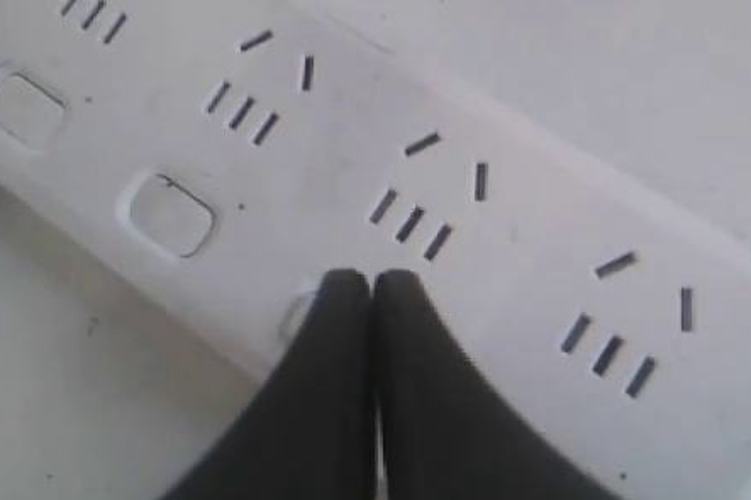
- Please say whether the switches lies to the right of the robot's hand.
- no
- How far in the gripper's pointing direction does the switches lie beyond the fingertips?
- 4.9 centimetres
